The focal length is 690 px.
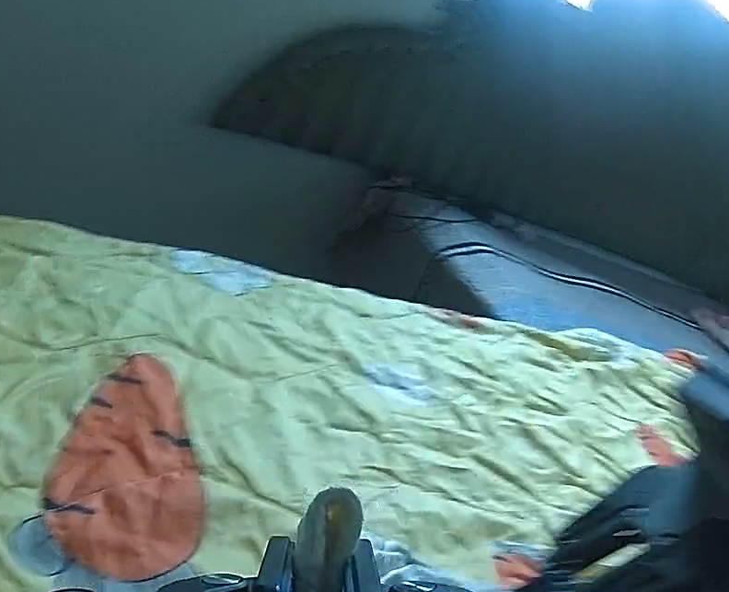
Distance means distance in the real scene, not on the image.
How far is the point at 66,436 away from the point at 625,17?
1555 millimetres

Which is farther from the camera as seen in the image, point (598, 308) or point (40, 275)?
point (598, 308)

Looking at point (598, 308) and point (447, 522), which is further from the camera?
point (598, 308)

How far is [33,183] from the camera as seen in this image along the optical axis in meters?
1.218

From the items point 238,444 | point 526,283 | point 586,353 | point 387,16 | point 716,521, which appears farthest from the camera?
point 387,16

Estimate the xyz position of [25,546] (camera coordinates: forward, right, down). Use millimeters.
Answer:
(270, -155, 111)

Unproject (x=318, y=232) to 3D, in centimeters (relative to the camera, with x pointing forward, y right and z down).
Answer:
(146.4, -9.8, -13.6)

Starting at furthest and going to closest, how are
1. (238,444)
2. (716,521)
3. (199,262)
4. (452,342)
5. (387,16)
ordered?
(387,16) > (452,342) > (199,262) > (238,444) > (716,521)

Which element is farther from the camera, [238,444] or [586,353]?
[586,353]

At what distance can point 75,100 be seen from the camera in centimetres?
118.2

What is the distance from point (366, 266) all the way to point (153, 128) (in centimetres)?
49.9

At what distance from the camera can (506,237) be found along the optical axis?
4.555ft

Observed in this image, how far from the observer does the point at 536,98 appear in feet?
4.876

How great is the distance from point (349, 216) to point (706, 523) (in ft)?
3.906

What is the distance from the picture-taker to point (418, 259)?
4.062ft

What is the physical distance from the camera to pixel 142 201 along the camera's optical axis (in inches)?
51.71

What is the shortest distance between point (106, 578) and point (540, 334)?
2.207 feet

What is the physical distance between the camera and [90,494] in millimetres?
318

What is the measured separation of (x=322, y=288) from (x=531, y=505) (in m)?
0.313

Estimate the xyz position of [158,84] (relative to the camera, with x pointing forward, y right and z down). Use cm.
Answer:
(122.7, -38.3, -41.3)

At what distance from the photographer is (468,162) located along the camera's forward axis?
59.19 inches

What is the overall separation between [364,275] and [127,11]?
687mm

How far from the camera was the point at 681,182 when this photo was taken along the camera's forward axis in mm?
1739
